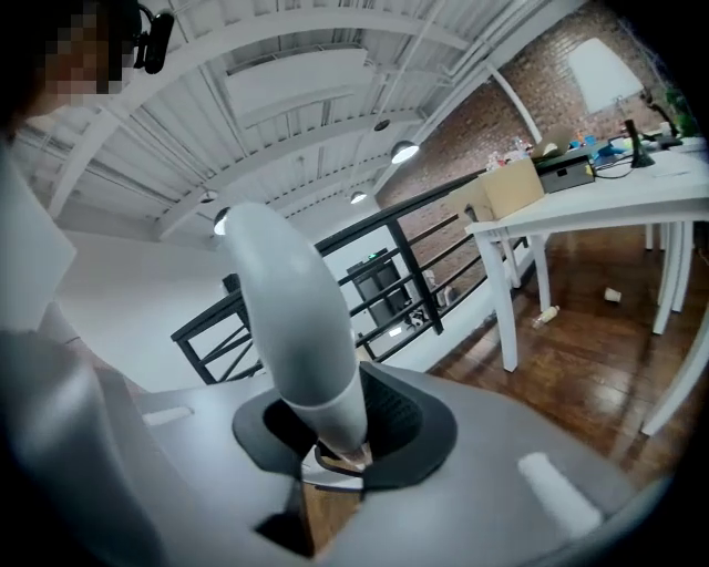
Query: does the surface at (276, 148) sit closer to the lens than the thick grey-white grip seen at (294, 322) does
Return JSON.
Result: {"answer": false}
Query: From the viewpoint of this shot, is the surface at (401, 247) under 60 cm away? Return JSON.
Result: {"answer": false}
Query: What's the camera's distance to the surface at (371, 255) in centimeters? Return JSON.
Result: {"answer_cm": 629}
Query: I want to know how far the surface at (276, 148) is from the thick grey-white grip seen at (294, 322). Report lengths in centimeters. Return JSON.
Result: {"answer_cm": 315}
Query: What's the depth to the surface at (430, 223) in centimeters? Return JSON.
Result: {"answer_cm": 450}
